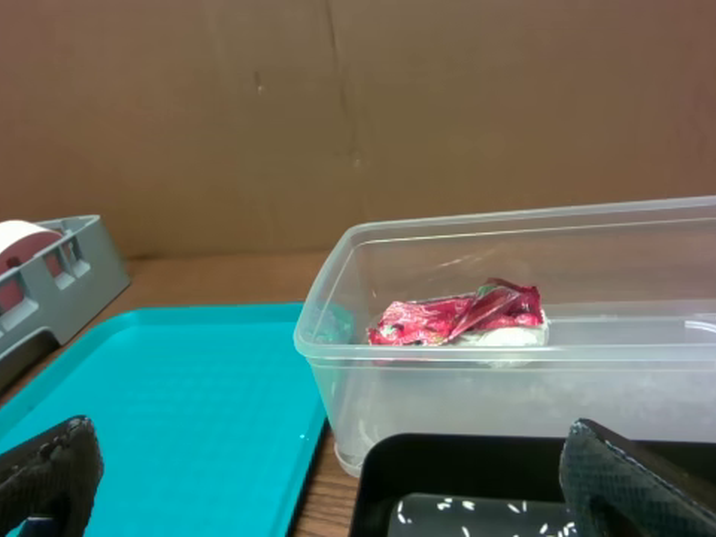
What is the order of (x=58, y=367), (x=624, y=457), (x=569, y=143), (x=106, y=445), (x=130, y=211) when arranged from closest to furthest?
1. (x=624, y=457)
2. (x=106, y=445)
3. (x=58, y=367)
4. (x=569, y=143)
5. (x=130, y=211)

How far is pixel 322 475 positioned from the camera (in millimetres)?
321

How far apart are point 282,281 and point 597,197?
0.376 m

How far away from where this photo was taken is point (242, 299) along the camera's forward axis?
57.3 centimetres

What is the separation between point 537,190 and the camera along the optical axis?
0.568 metres

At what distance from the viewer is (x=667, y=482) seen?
7.0 cm

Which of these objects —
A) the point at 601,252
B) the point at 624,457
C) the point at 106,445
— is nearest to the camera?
the point at 624,457

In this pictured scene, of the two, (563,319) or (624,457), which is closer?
(624,457)

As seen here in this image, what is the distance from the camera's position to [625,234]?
0.390 meters

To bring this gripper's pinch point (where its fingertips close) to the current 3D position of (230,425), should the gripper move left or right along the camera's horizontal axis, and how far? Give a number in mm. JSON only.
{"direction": "left", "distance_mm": 94}

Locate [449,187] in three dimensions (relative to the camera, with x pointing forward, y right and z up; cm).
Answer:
(58.9, 10.9, 9.8)

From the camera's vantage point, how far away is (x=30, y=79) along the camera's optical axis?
64.8cm

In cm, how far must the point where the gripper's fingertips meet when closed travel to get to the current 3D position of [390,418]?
20.5

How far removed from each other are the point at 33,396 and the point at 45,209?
1.442ft

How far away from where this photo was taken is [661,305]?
41.5 centimetres

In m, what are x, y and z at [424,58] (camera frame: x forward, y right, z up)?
(0.526, 0.071, 0.227)

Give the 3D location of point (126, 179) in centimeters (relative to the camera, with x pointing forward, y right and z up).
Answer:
(68.9, -34.1, 13.1)

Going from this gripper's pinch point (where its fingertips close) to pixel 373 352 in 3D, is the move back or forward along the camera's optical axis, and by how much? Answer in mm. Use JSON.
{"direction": "forward", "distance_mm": 168}

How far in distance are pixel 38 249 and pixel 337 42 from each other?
1.352ft

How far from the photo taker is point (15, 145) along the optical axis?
0.710 m

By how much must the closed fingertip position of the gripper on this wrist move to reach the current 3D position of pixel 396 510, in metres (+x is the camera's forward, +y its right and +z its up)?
(0.191, 0.028, -0.108)

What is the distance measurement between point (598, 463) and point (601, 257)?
35.7 centimetres

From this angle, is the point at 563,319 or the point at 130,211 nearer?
the point at 563,319

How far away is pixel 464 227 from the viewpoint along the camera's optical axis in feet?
1.329

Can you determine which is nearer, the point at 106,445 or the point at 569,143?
the point at 106,445

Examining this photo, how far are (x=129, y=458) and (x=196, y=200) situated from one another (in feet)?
1.332

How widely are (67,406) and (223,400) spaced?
0.153m
